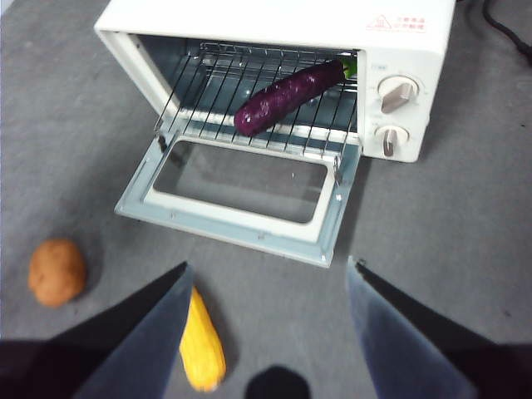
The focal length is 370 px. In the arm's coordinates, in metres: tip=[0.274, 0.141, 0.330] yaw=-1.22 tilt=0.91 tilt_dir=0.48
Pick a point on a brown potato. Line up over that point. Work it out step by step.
Brown potato: at (56, 273)
Spot straight below the gripper: (317, 369)
Error right in the image ~ -0.307 m
Error up in the image ~ 0.106 m
Image right, in the arm's axes = (cos(yaw), sin(yaw)) = (cos(-1.22), sin(-1.22)) = (0.344, -0.939)
Image up, in the arm's axes = (-sin(yaw), cos(yaw)) = (0.939, 0.344)
Move = error right * image right + error up * image up = -0.307 * (0.344, -0.939) + 0.106 * (0.939, 0.344) = (-0.006, 0.325) m
New position = tip + move = (0.274, 0.141) + (-0.006, 0.325) = (0.268, 0.466) m
Length of the move = sqrt((-0.006)**2 + 0.325**2) = 0.325 m
Already lined up (within 0.02 m)? 0.325 >= 0.02, so no
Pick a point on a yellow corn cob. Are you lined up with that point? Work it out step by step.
Yellow corn cob: at (203, 349)
Spot straight below the gripper: (317, 369)
Error right in the image ~ -0.117 m
Error up in the image ~ 0.017 m
Image right, in the arm's axes = (cos(yaw), sin(yaw)) = (cos(-1.22), sin(-1.22)) = (0.344, -0.939)
Image up, in the arm's axes = (-sin(yaw), cos(yaw)) = (0.939, 0.344)
Move = error right * image right + error up * image up = -0.117 * (0.344, -0.939) + 0.017 * (0.939, 0.344) = (-0.024, 0.116) m
New position = tip + move = (0.274, 0.141) + (-0.024, 0.116) = (0.250, 0.257) m
Length of the move = sqrt((-0.024)**2 + 0.116**2) = 0.118 m
Lined up (within 0.02 m)? 0.118 >= 0.02, so no
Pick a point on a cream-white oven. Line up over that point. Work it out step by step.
Cream-white oven: at (292, 18)
Spot straight below the gripper: (317, 369)
Error right in the image ~ 0.003 m
Error up in the image ~ 0.276 m
Image right, in the arm's axes = (cos(yaw), sin(yaw)) = (cos(-1.22), sin(-1.22)) = (0.344, -0.939)
Image up, in the arm's axes = (-sin(yaw), cos(yaw)) = (0.939, 0.344)
Move = error right * image right + error up * image up = 0.003 * (0.344, -0.939) + 0.276 * (0.939, 0.344) = (0.260, 0.092) m
New position = tip + move = (0.274, 0.141) + (0.260, 0.092) = (0.534, 0.233) m
Length of the move = sqrt(0.260**2 + 0.092**2) = 0.276 m
Already lined up (within 0.02 m)? 0.276 >= 0.02, so no
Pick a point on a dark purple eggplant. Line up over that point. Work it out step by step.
Dark purple eggplant: at (288, 96)
Spot straight below the gripper: (317, 369)
Error right in the image ~ -0.010 m
Error up in the image ~ 0.270 m
Image right, in the arm's axes = (cos(yaw), sin(yaw)) = (cos(-1.22), sin(-1.22)) = (0.344, -0.939)
Image up, in the arm's axes = (-sin(yaw), cos(yaw)) = (0.939, 0.344)
Move = error right * image right + error up * image up = -0.010 * (0.344, -0.939) + 0.270 * (0.939, 0.344) = (0.250, 0.102) m
New position = tip + move = (0.274, 0.141) + (0.250, 0.102) = (0.524, 0.243) m
Length of the move = sqrt(0.250**2 + 0.102**2) = 0.270 m
Already lined up (within 0.02 m)? 0.270 >= 0.02, so no
